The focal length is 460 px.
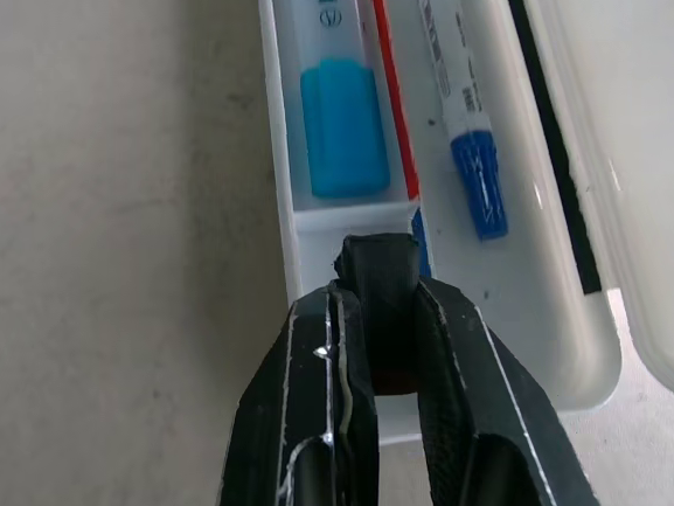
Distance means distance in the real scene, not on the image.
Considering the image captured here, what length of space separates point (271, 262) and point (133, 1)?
0.111 m

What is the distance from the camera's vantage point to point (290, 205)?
12.4 centimetres

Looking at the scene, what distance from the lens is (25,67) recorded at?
0.154 meters

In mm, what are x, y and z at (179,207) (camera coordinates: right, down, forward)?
(-51, -15, 147)

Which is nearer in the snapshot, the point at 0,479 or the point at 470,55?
the point at 0,479

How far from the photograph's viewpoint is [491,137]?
144mm

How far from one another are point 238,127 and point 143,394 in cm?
9.0

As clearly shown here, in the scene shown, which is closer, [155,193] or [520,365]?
[520,365]

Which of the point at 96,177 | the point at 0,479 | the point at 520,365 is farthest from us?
the point at 96,177

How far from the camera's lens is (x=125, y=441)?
128 mm

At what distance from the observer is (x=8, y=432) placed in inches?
4.96

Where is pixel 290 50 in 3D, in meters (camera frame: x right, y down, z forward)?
(-0.014, -0.060, 0.135)

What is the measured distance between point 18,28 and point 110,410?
13.7 centimetres

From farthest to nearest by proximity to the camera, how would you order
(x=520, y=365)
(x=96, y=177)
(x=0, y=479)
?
(x=96, y=177), (x=0, y=479), (x=520, y=365)

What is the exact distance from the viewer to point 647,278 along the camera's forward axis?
0.128 meters

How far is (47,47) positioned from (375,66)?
0.116 meters

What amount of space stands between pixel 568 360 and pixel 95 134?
0.545 feet

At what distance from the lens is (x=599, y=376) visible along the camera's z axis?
0.133 metres

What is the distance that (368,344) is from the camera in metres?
0.086

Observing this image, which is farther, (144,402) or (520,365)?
(144,402)

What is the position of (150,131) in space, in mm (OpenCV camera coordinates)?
(-63, -41, 153)

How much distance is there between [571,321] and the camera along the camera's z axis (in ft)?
0.459

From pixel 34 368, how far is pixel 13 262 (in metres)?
0.034
